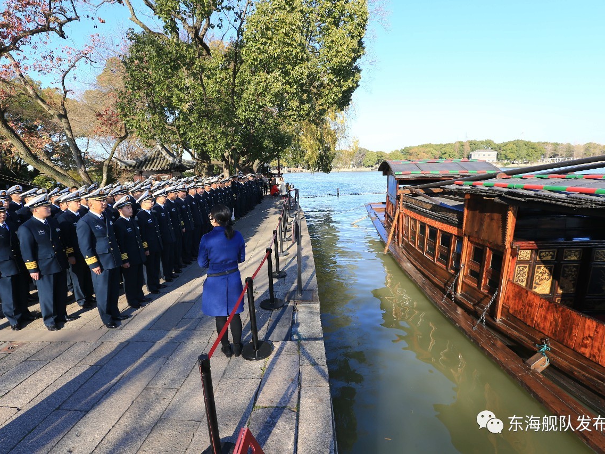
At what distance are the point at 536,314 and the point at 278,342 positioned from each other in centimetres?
386

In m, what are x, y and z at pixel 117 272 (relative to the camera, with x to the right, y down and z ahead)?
(-3.18, 0.79, 5.35)

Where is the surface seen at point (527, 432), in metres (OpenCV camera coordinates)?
(2.99, 2.73, 4.34)

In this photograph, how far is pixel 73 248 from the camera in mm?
5650

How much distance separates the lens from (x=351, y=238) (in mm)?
16669

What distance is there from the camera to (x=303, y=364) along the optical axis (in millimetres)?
4140

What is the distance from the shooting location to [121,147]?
31.8 meters

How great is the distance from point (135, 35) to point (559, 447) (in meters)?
16.2

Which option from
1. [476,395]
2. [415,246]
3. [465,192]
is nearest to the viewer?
[476,395]

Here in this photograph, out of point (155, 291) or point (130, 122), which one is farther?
point (130, 122)

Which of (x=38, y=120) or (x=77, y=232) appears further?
(x=38, y=120)

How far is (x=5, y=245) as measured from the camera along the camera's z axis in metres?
4.73

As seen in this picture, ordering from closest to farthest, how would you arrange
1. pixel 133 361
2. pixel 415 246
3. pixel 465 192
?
pixel 133 361 → pixel 465 192 → pixel 415 246

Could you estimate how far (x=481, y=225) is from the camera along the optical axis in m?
6.21

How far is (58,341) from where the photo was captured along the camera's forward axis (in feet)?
15.4

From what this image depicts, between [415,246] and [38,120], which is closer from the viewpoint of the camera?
[415,246]

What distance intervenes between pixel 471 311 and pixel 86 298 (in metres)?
7.53

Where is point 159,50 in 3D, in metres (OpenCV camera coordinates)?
(-5.49, -6.77, 11.98)

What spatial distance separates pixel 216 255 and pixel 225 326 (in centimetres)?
88

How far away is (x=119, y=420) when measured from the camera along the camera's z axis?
3.18m

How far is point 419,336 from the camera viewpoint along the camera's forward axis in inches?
273

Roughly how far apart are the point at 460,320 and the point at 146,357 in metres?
5.56

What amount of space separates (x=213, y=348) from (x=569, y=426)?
4310 millimetres
